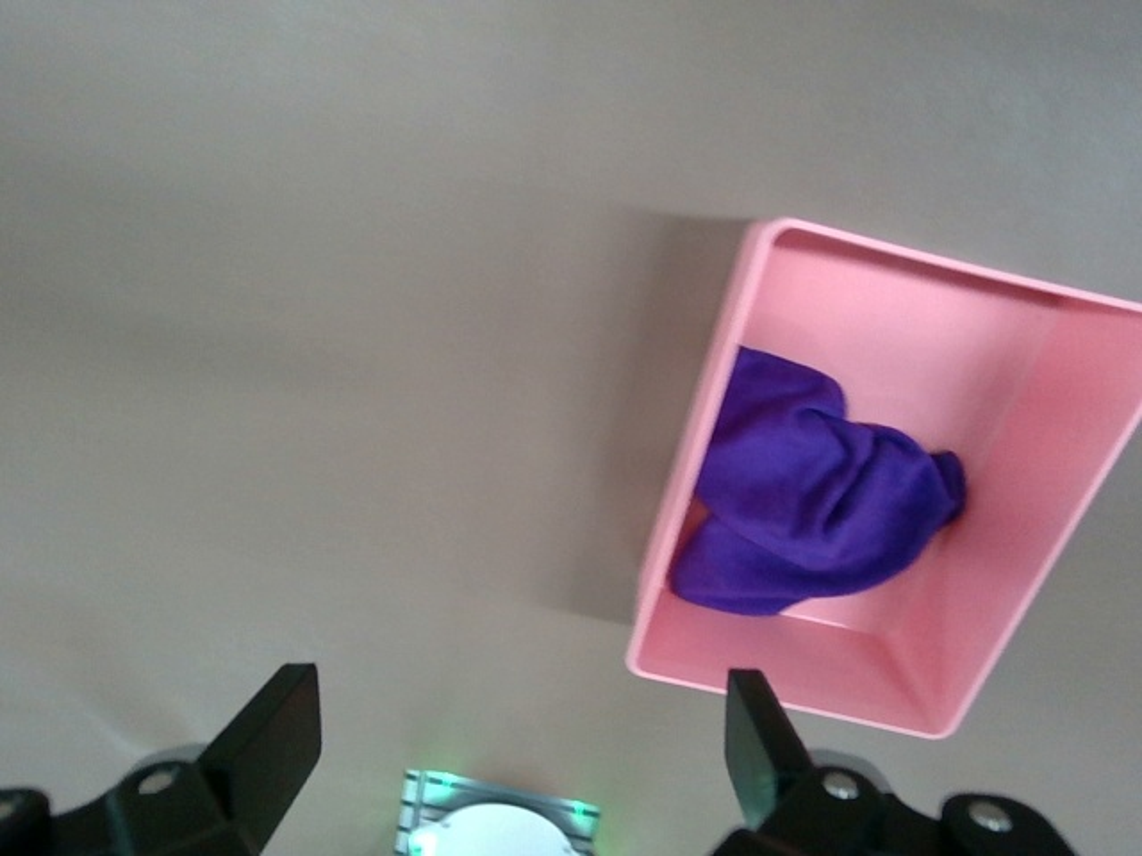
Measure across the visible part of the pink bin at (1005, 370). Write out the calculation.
True size ≈ 33.4 cm
Edge pixels: (836, 716), (949, 260)
Size in pixels = √((949 - 836)² + (716 - 260)²) = 470 px
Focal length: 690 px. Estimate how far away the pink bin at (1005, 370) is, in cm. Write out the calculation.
Distance from the camera = focal length × true size / size in pixels = 690 × 33.4 / 470 = 49.0 cm
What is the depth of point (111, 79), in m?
0.455
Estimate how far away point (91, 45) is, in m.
0.448
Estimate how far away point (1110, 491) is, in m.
0.527
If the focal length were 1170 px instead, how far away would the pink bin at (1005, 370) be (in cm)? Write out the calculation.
Distance from the camera = focal length × true size / size in pixels = 1170 × 33.4 / 470 = 83.1 cm
